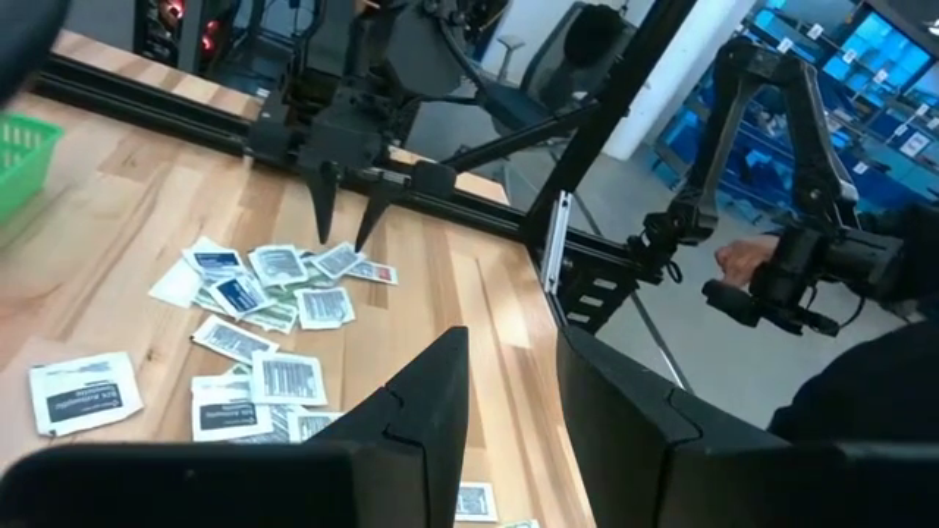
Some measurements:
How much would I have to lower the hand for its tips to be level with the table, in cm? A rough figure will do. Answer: 28 cm
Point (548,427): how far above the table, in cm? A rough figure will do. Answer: 0 cm
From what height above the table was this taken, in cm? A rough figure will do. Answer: 34 cm
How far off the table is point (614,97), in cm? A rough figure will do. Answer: 25 cm
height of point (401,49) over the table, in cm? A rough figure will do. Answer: 25 cm
